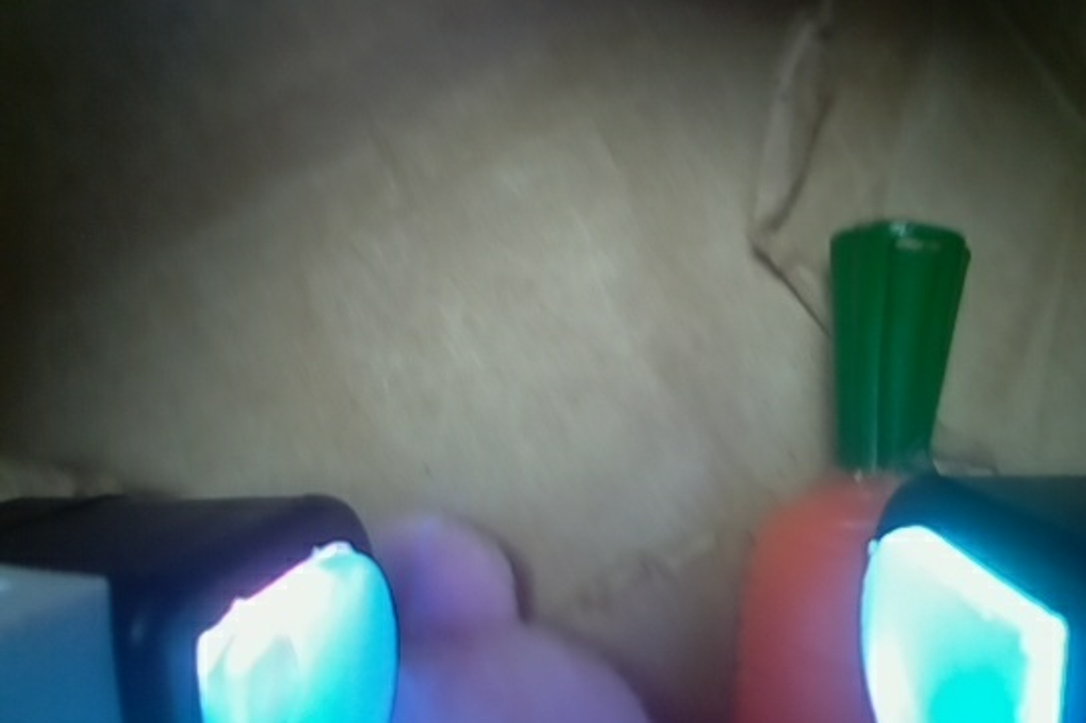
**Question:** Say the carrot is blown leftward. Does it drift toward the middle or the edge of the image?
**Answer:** the middle

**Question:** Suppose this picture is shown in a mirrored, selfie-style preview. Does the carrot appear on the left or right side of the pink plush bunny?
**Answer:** left

